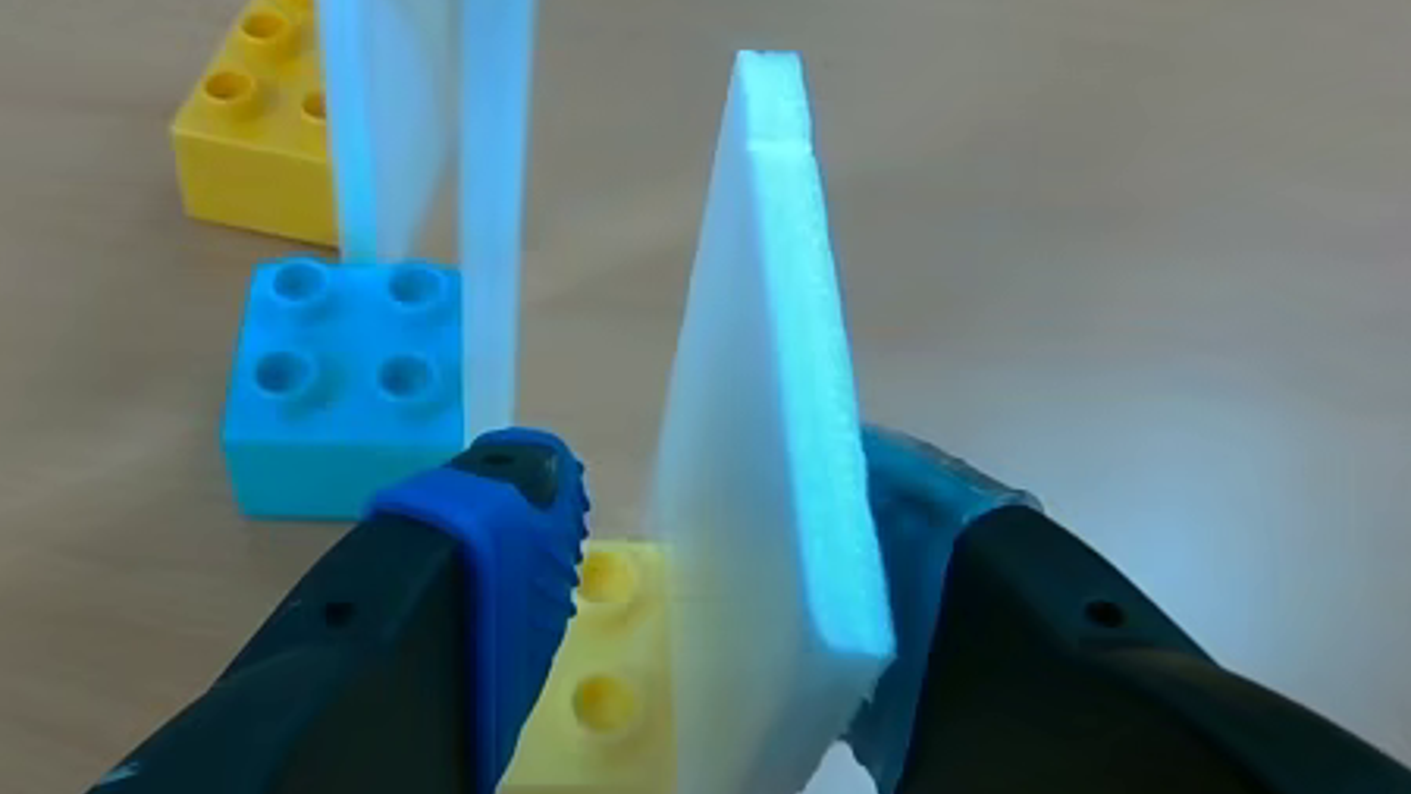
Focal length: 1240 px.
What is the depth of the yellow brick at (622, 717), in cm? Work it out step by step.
Physical size ≈ 1.6 cm
Edges: (547, 684), (673, 739)
Size in the image = sqrt((673 - 547)^2 + (739 - 684)^2) = 137 px
Distance from the camera = focal length * physical size / size in the image = 1240 * 1.6 / 137 = 14.5 cm
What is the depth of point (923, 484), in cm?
12.7
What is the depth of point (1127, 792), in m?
0.096
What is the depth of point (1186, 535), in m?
0.184
